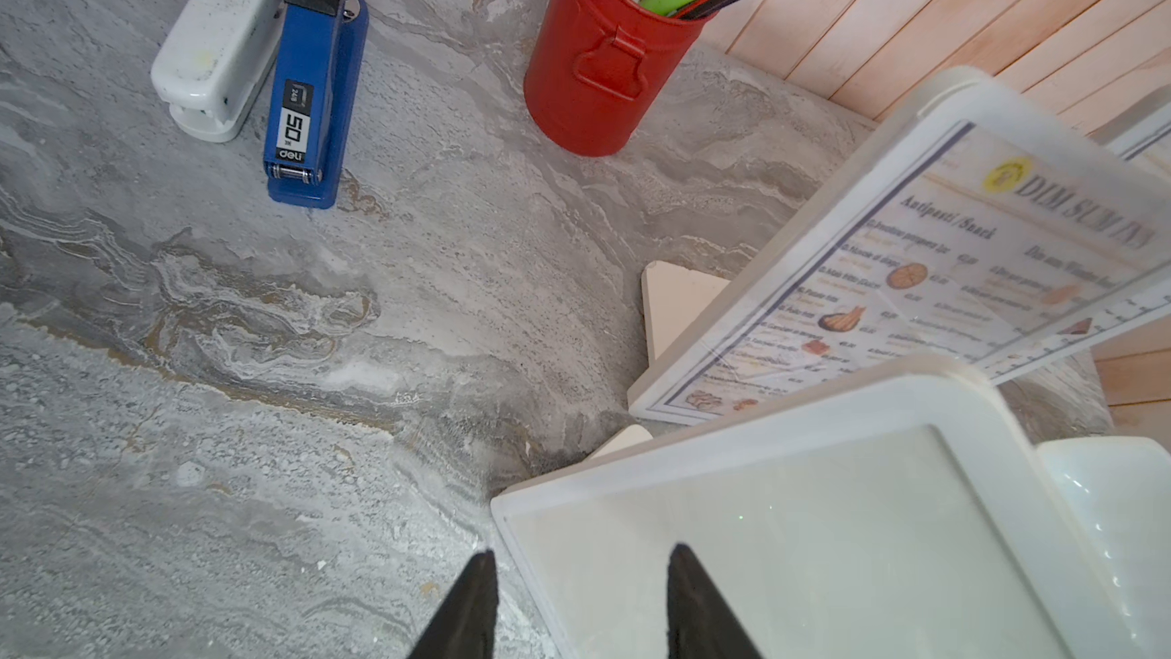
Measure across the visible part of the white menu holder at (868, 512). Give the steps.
Physical span ≈ 21.0 cm
Edges: (501, 530), (1078, 530)
Apparent span = 1078 − 501 = 577 px
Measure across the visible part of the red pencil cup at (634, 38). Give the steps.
Physical span ≈ 8.6 cm
Edges: (546, 12), (685, 53)
Apparent span = √((685 − 546)² + (53 − 12)²) = 145 px
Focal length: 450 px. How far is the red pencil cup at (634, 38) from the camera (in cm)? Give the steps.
Distance from the camera = focal length × physical span / apparent span = 450 × 8.6 / 145 = 26.7 cm
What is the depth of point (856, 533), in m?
0.107
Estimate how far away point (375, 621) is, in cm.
21.3
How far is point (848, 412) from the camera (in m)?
0.100
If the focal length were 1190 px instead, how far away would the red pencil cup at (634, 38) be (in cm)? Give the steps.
Distance from the camera = focal length × physical span / apparent span = 1190 × 8.6 / 145 = 70.6 cm
